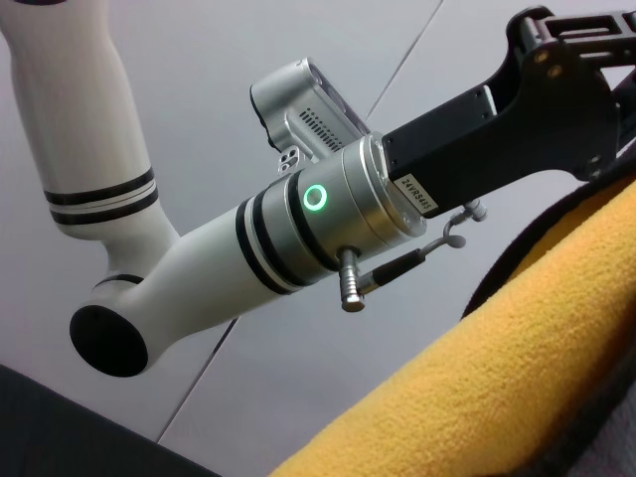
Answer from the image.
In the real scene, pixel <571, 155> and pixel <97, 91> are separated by 23 cm, point to point.
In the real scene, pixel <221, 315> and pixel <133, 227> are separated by 7 cm, point to point.
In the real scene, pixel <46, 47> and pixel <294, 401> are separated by 45 cm, point to point.
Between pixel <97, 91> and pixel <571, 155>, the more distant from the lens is pixel <97, 91>.
